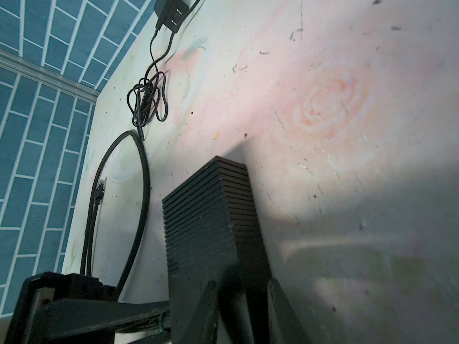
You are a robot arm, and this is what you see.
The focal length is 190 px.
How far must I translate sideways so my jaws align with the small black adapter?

Left by 8.4 centimetres.

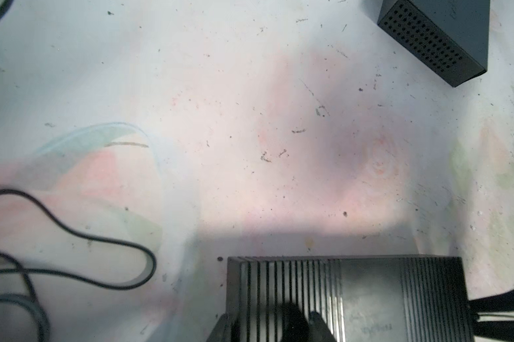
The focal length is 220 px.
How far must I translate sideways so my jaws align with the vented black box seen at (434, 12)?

Right by 13.8 centimetres.

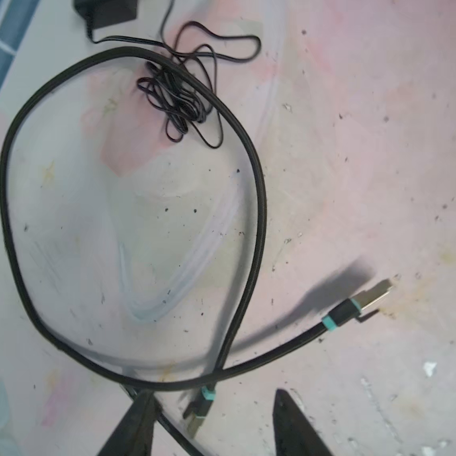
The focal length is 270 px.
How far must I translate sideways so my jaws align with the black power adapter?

Left by 8.3 centimetres.

